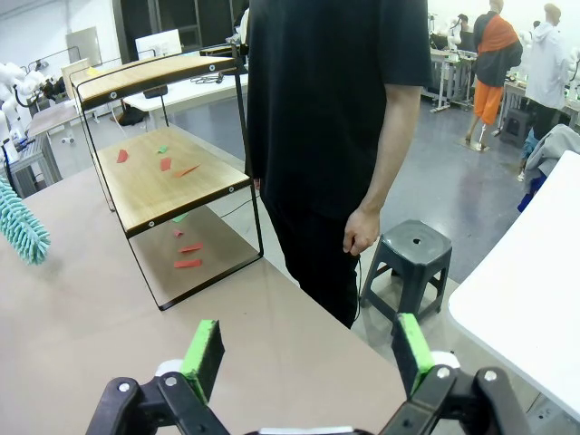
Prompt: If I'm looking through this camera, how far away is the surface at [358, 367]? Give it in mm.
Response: Approx. 398 millimeters.

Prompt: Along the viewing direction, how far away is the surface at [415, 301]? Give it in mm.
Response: Approx. 1224 millimeters.

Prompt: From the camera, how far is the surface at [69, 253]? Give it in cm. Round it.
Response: Approx. 63 centimeters.

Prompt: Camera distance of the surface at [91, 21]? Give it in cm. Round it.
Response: Approx. 412 centimeters.

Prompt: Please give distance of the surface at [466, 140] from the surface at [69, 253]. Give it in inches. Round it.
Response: Approx. 137 inches.

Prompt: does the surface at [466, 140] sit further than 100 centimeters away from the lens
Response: Yes.

